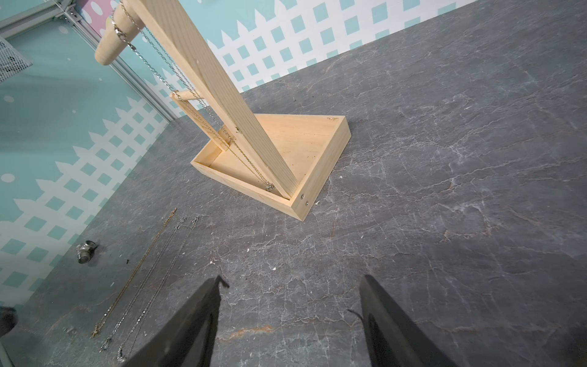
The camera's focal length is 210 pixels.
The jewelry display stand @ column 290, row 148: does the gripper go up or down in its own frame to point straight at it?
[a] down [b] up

a

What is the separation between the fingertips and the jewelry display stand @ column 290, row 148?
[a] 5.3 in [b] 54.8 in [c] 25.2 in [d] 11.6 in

d

